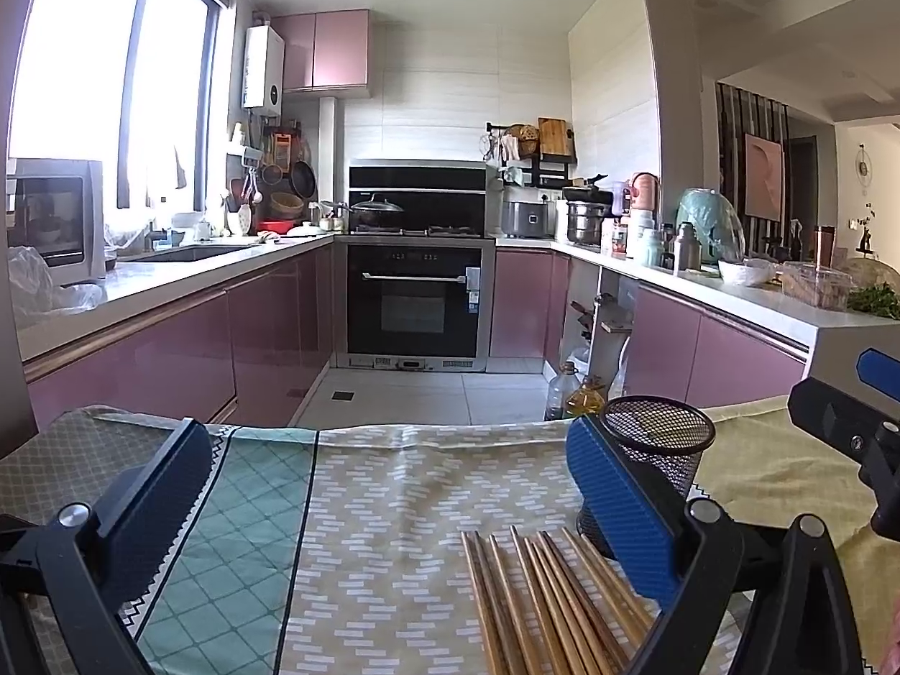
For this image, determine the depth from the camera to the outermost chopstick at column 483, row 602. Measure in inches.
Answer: 8.5 in.
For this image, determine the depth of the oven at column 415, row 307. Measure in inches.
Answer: 97.8 in.
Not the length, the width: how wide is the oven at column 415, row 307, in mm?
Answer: 860 mm.
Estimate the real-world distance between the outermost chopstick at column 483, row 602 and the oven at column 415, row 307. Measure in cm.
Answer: 227.2 cm.
